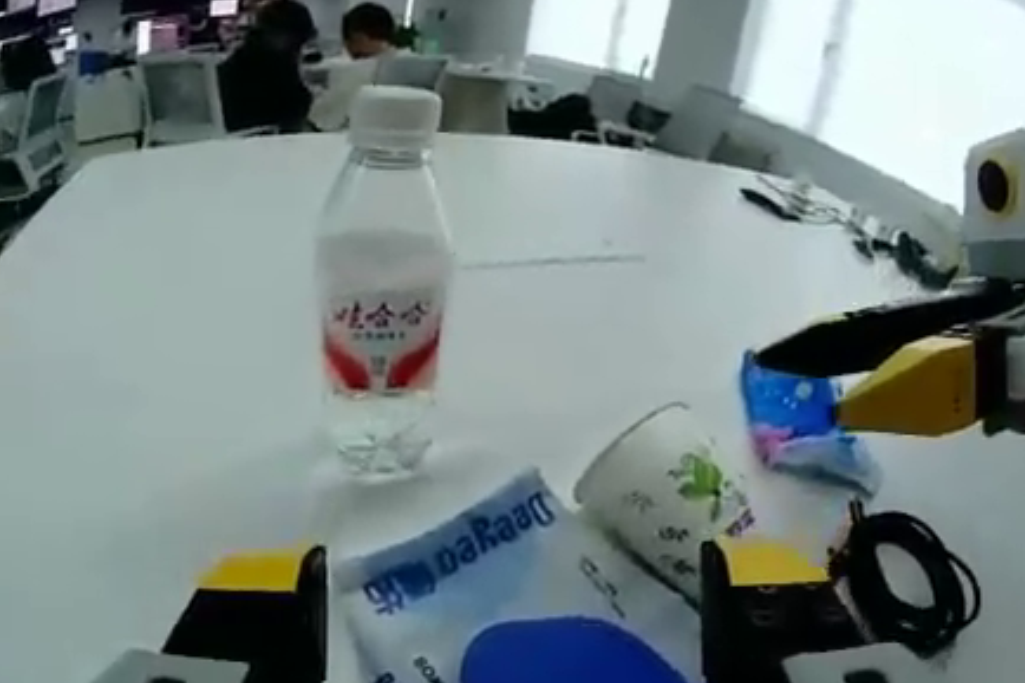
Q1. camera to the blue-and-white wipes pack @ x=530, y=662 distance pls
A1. ~15.9 cm.

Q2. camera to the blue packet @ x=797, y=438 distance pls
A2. ~28.2 cm.

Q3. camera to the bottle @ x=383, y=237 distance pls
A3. ~16.8 cm.

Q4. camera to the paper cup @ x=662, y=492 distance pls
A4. ~18.9 cm.

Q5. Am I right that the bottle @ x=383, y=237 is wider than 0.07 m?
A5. No.

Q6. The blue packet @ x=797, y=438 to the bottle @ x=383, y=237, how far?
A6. ~28.0 cm.

